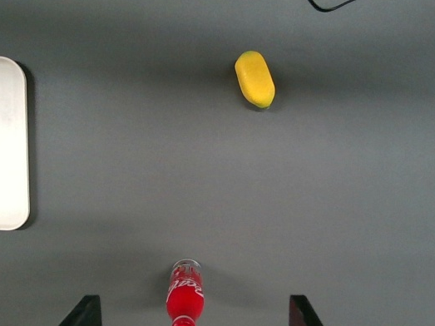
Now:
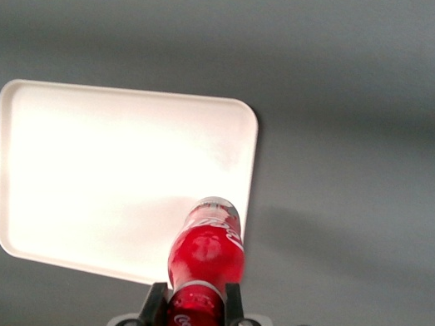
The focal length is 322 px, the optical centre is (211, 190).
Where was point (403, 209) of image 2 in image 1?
[147, 139]
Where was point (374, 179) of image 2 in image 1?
[122, 117]
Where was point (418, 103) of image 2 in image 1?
[145, 56]
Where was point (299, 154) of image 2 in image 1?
[61, 101]
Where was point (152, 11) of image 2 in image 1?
out of view
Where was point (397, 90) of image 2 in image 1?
[129, 46]
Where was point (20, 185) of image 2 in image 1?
out of view
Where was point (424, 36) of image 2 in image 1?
[141, 5]
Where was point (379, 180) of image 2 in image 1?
[126, 118]
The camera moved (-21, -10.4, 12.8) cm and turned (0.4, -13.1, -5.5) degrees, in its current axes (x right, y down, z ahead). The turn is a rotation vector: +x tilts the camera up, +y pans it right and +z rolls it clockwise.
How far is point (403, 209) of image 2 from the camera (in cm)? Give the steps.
In image 1: (147, 139)
Lens distortion: small
Without the rotation = (147, 139) rotated by (-0.4, 13.1, 5.5) degrees = (226, 140)
Disparity in x = 226 - 403 = -177 px
Pixels from centre = 226 - 211 = 15 px
Depth = (focal length × move right - pixels from centre × move ahead) / disparity = (322 × (-21) - 15 × 12.8) / (-177) = (-6762 - 192) / (-177) = -6954 / (-177) = 39.3 cm
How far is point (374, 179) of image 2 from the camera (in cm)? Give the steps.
In image 1: (122, 117)
Lens distortion: small
Without the rotation = (122, 117) rotated by (-0.4, 13.1, 5.5) degrees = (205, 117)
Disparity in x = 205 - 374 = -169 px
Pixels from centre = 205 - 211 = -6 px
Depth = (focal length × move right - pixels from centre × move ahead) / disparity = (322 × (-21) - (-6) × 12.8) / (-169) = (-6762 - (-76.8)) / (-169) = -6685.2 / (-169) = 39.6 cm
